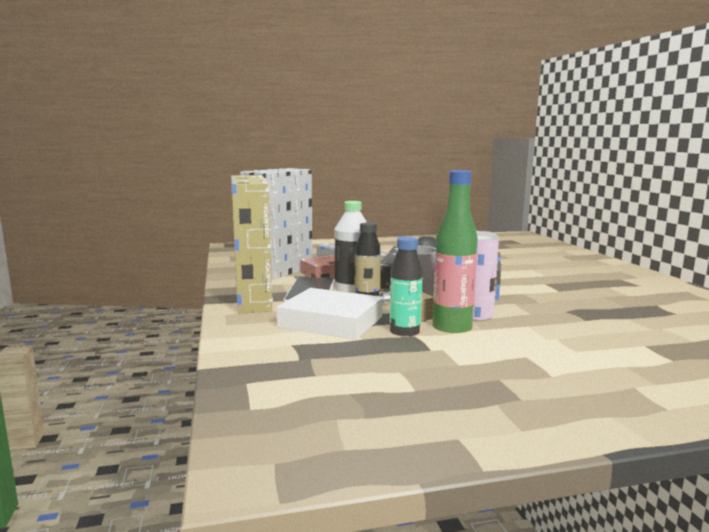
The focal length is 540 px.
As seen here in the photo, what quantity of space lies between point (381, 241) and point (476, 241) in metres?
0.698

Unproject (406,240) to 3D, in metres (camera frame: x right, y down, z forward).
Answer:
(0.072, -0.035, 0.751)

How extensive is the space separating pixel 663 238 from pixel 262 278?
0.842m

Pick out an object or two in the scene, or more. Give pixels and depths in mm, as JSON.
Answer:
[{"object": "bottle", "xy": [346, 246], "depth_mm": 971}, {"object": "box", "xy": [330, 313], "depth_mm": 773}]

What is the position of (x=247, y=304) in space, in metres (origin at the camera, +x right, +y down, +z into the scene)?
(-0.171, 0.062, 0.869)

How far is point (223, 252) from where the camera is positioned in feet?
4.325

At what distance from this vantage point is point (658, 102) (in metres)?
1.133

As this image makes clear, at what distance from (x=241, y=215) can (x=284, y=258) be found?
0.268 m

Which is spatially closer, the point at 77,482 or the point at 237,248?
the point at 237,248

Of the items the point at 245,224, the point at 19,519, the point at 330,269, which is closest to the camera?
the point at 245,224

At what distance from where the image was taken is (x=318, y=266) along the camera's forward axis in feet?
3.494

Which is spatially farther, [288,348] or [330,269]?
[330,269]

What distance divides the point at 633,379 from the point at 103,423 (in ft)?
7.241

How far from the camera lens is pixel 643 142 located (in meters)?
1.176

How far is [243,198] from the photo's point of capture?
82.9 cm

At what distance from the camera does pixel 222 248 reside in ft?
4.457

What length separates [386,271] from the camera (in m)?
0.988

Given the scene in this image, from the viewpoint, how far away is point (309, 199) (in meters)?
1.129
